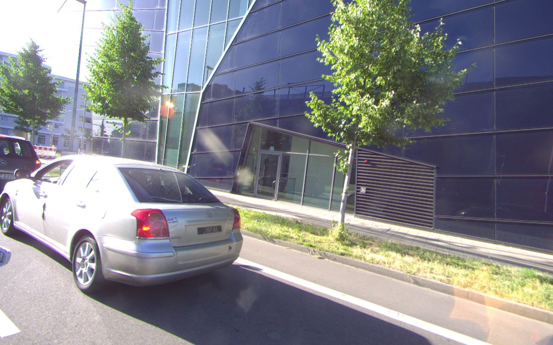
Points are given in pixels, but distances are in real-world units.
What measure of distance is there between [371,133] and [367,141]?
1.47 ft

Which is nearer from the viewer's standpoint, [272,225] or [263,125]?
[272,225]

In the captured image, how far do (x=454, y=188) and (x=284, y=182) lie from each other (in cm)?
1476

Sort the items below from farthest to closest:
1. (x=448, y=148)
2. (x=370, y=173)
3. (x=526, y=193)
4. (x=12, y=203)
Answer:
(x=370, y=173)
(x=448, y=148)
(x=526, y=193)
(x=12, y=203)

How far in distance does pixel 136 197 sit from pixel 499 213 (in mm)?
10323

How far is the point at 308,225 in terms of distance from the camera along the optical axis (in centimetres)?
853

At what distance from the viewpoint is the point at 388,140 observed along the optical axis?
22.8ft

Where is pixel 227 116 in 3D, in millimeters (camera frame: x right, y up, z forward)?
(-2668, 3240, 14975)

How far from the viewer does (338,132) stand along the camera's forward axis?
23.5 feet

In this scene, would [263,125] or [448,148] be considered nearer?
[448,148]

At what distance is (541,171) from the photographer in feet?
27.6

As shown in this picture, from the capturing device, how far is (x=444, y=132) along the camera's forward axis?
9765 millimetres

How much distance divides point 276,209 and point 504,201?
749 cm

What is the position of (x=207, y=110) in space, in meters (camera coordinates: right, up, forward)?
(-3.90, 3.75, 15.78)

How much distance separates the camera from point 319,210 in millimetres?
12081

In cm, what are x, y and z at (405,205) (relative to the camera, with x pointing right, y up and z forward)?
(554, -106, 1231)

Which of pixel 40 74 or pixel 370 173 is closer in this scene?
pixel 370 173

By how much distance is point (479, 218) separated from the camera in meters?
9.13

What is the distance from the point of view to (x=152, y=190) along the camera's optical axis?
3.57m

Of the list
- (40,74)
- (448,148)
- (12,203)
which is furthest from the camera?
(40,74)

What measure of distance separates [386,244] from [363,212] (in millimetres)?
4014

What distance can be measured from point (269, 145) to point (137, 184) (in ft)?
54.8

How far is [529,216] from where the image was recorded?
8536 millimetres
